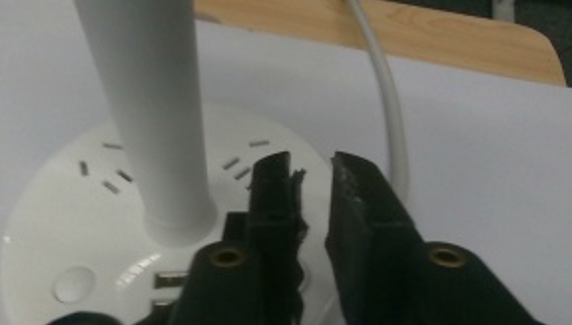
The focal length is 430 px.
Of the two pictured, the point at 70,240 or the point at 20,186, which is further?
the point at 20,186

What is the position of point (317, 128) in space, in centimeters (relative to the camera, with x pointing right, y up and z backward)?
(1.6, 1.7, -21.7)

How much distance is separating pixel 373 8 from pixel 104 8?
0.941 feet

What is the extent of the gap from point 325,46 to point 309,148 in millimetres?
114

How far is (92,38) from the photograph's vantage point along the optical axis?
0.275 ft

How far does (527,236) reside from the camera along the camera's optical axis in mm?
185

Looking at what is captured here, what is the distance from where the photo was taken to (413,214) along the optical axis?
188 mm

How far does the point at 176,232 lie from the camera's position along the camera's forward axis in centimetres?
13.3

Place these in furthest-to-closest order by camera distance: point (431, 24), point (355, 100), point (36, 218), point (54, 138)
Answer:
point (431, 24) → point (355, 100) → point (54, 138) → point (36, 218)

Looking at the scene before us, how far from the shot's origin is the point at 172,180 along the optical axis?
116 millimetres

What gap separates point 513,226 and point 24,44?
271mm

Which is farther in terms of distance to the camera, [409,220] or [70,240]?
[70,240]

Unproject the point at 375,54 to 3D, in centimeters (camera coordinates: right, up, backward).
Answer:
(5.1, 6.2, -25.2)

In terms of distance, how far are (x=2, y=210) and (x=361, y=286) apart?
0.161m

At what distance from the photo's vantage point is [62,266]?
12.9 cm

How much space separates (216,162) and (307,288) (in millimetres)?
57

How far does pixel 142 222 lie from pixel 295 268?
7.8cm

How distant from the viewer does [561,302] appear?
16.7cm

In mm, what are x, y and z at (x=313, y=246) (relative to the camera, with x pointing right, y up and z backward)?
(9, -26, -134)

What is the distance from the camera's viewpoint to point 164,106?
0.096 metres

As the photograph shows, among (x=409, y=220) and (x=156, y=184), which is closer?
(x=409, y=220)

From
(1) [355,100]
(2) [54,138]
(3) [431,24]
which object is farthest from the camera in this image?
(3) [431,24]

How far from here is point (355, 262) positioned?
80mm
